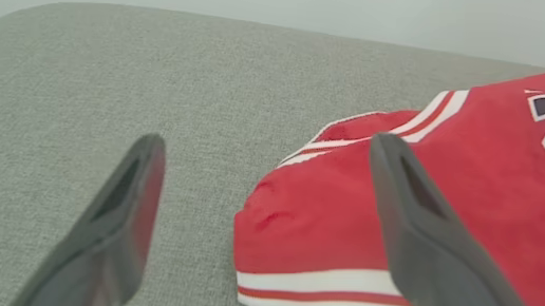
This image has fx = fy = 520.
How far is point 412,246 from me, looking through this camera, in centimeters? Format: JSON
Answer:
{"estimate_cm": 8.5}
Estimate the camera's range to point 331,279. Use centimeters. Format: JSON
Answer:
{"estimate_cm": 20.4}
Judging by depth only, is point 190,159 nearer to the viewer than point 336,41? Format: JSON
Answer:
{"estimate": true}
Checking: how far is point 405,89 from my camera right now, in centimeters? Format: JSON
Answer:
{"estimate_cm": 37.6}
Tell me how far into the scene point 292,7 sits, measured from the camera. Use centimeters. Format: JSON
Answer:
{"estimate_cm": 63.8}
